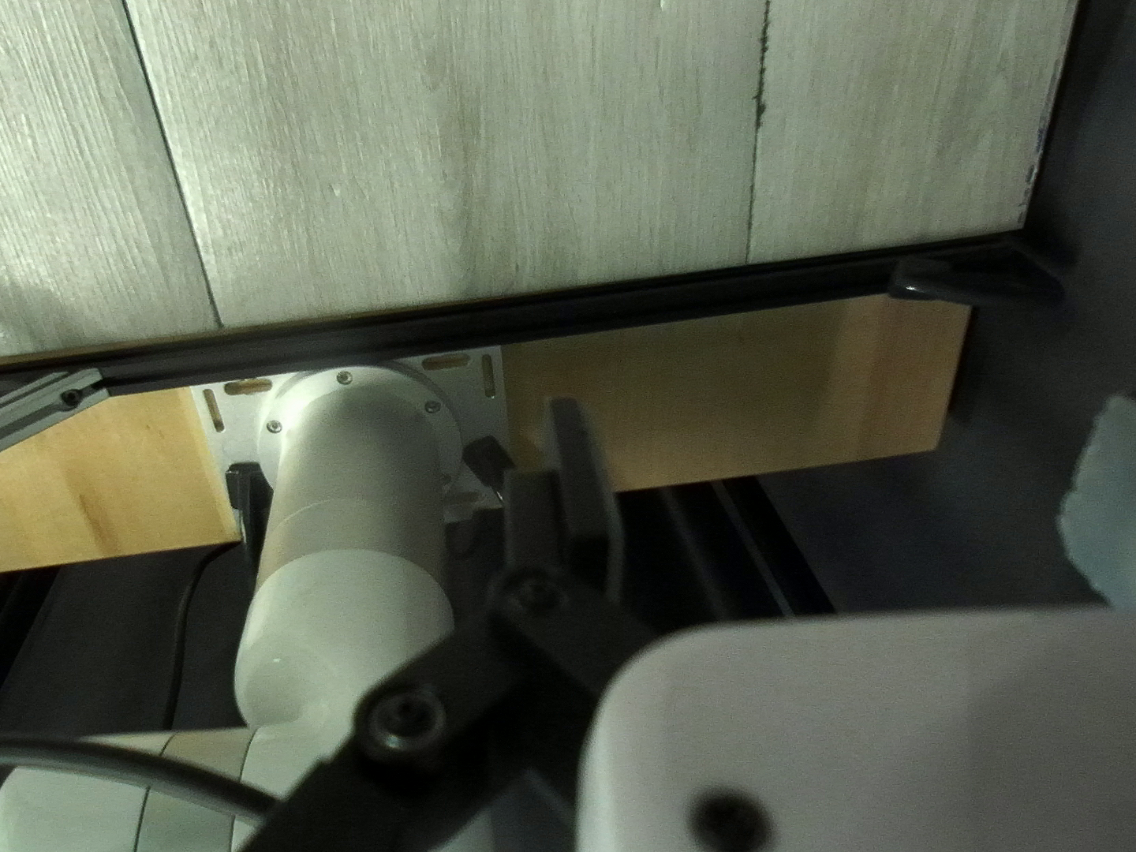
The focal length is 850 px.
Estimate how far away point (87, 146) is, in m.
0.427
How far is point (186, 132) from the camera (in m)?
0.428
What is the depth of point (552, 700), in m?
0.106
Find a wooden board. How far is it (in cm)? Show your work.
Pixel: (805, 386)
Endpoints: (512, 425), (954, 366)
Size in the image = √((954 - 512)² + (425 - 366)²) = 446 px
True size ≈ 28.5 cm
Distance from the camera = focal length × true size / size in the image = 850 × 28.5 / 446 = 54.3 cm
